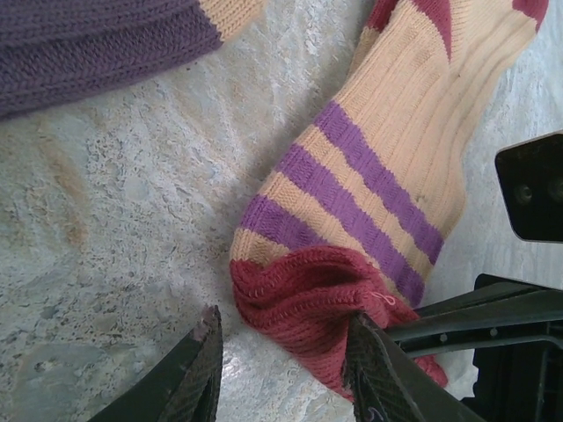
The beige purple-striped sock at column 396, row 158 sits 14.0 centimetres from the camera.
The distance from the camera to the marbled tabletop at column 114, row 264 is 8.4 centimetres.
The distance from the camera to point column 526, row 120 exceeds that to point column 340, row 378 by 15.1 centimetres.
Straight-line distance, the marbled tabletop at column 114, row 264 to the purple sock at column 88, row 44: 4.9 centimetres.
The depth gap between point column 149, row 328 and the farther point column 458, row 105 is 8.6 centimetres.
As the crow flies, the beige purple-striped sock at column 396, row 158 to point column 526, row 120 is 19.3 centimetres.
